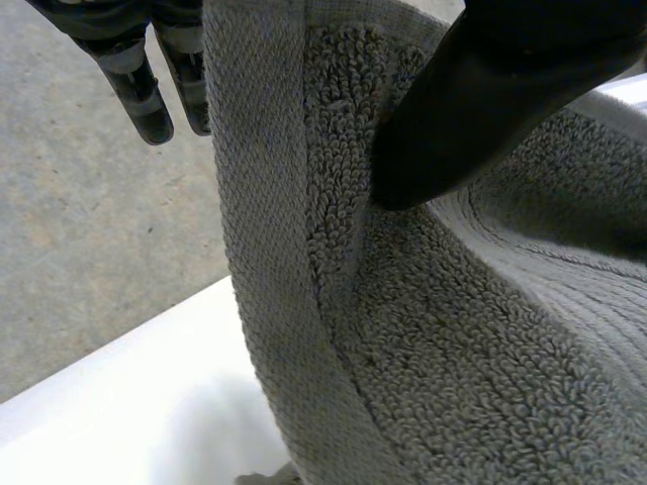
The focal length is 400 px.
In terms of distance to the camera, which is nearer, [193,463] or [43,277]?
[193,463]

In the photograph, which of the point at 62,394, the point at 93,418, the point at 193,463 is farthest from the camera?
the point at 62,394

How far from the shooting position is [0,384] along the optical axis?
0.43m

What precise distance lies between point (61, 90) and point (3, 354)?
0.30 m

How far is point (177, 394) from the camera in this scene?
29.2 cm

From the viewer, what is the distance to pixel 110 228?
47.3cm

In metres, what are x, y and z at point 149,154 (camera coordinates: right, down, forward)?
(-0.218, -0.114, 0.491)

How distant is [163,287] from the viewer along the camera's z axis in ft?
1.66

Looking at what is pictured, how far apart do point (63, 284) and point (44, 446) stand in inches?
8.33

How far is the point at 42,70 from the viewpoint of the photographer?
0.43 meters

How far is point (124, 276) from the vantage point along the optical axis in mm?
484

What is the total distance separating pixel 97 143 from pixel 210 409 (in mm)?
360

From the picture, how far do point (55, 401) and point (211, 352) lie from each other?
0.17 m

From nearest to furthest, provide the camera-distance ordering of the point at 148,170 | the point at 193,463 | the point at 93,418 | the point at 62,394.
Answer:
1. the point at 193,463
2. the point at 93,418
3. the point at 62,394
4. the point at 148,170

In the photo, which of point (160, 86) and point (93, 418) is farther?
point (160, 86)

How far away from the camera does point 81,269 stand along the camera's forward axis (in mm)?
460

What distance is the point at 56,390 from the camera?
1.301 feet

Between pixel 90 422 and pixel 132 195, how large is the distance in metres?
0.28

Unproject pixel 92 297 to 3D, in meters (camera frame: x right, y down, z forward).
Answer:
(-0.275, 0.061, 0.467)

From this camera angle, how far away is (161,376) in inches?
13.07

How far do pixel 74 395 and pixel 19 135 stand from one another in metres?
0.28

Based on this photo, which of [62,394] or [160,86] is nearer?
[62,394]

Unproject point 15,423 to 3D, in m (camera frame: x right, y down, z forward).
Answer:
(-0.281, 0.162, 0.358)
